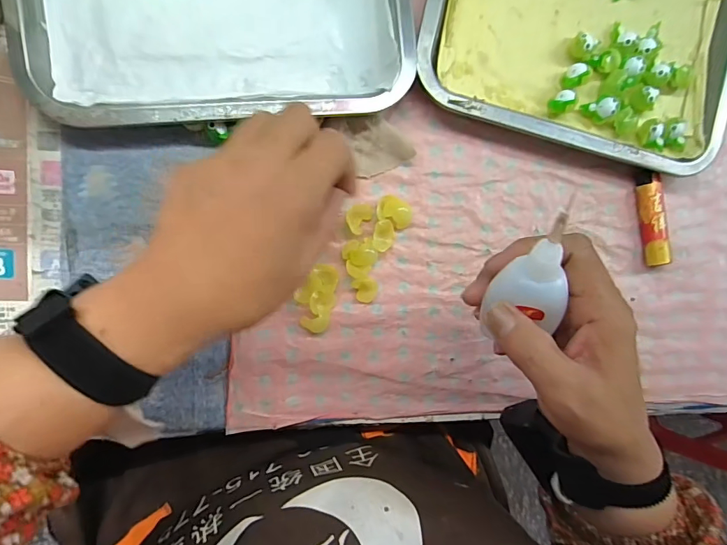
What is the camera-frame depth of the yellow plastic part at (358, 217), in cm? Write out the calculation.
Opposite edges: (357, 203), (357, 235)
Actual size across the line of sight ≈ 2.4 cm
Size in pixels = 235 - 203 = 32 px
Focal length ≈ 430 px
Depth = focal length × actual size / size in pixels = 430 × 2.4 / 32 = 32.2 cm
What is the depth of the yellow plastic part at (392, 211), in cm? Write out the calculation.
Opposite edges: (378, 202), (411, 222)
Actual size across the line of sight ≈ 3.0 cm
Size in pixels = √((411 - 378)² + (222 - 202)²) = 39 px
Depth = focal length × actual size / size in pixels = 430 × 3.0 / 39 = 33.1 cm
